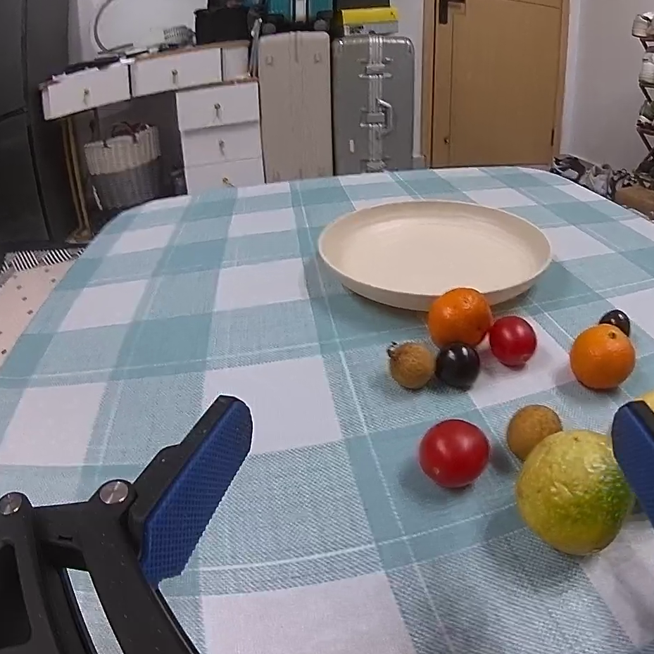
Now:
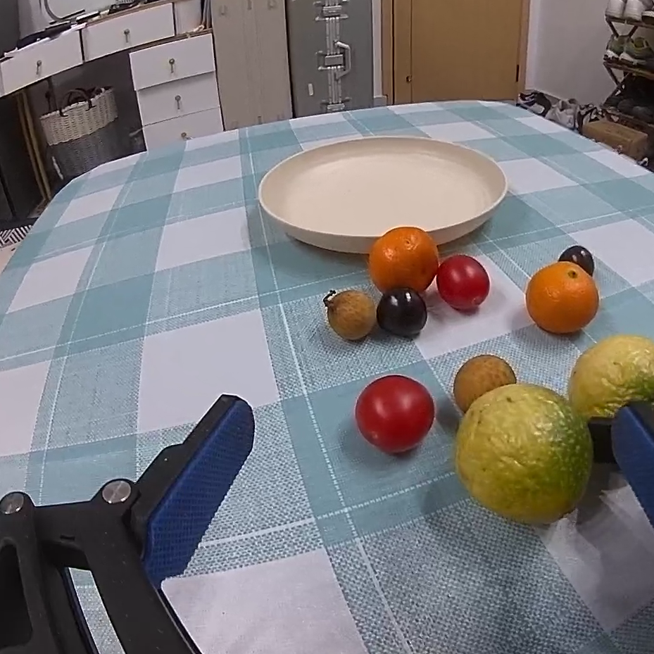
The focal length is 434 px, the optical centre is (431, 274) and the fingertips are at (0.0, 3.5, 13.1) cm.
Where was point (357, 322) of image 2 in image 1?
[419, 371]
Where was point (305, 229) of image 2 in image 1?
[365, 284]
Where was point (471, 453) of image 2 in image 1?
[532, 477]
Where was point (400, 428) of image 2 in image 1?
[460, 466]
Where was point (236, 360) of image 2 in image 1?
[299, 400]
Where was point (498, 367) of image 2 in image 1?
[548, 416]
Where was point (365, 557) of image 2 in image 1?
[421, 580]
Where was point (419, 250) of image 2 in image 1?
[475, 309]
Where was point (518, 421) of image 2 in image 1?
[577, 457]
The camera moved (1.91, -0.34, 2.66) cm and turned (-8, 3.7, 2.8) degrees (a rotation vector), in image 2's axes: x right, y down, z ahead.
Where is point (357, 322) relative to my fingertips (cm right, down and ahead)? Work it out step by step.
In image 1: (419, 371)
Lens distortion: small
Without the rotation = (419, 371) rotated by (8, -3.7, -2.8) degrees = (395, 310)
Parallax in x = 395 - 357 = 38 px
Pixels from centre = 395 - 431 = -36 px
Depth = (focal length × move right - pixels from centre × move ahead) / parallax = (434 × 1.91 - (-36) × 2.66) / 38 = (828.94 - (-95.76)) / 38 = 924.7 / 38 = 24.3 cm
Right of the camera = (x - centre x) × depth / focal length = (357 - 431) × 24.3 / 434 = -4.1 cm
Down from the camera = (y - centre y) × depth / focal length = (322 - 274) × 24.3 / 434 = 2.7 cm
From the fingertips = (right, down, depth) - fingertips = (-4.1, 2.7, 24.3) - (0.0, 3.5, 13.1) = (-4.1, -0.8, 11.2) cm
If I closed now, would that point be between the fingertips? no
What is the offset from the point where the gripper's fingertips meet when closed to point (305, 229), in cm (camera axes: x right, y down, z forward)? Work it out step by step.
In image 1: (365, 284)
Lens distortion: too large to triangulate
Depth ≈ 31.7 cm
Right of the camera ≈ -9.5 cm
Down from the camera ≈ -3.4 cm
From the fingertips = (right, down, depth) - fingertips = (-9.5, -3.4, 31.7) - (0.0, 3.5, 13.1) = (-9.5, -6.9, 18.6) cm
If I closed now, would that point be between the fingertips? no
